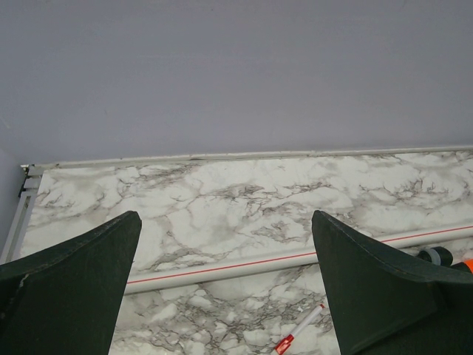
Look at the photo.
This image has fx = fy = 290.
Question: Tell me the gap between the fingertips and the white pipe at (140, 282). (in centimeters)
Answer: 37.2

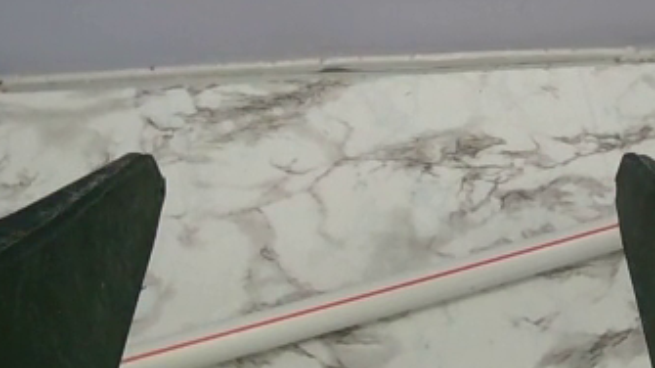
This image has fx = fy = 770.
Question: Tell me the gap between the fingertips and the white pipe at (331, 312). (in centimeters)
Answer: 39.9

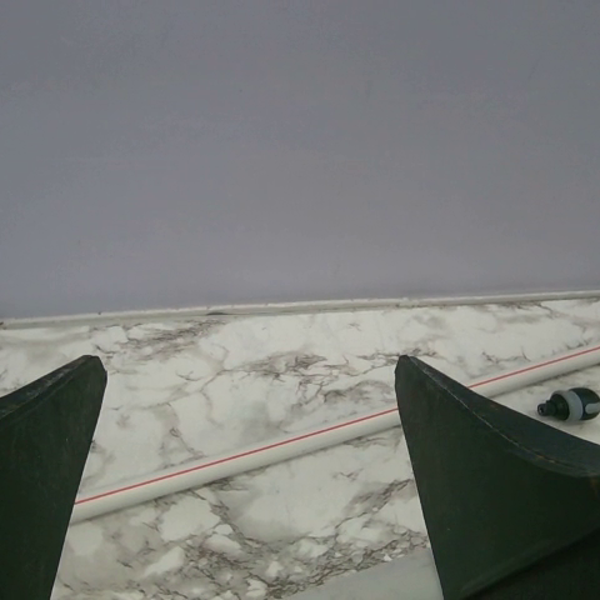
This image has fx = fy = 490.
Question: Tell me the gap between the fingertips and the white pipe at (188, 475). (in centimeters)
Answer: 39.8

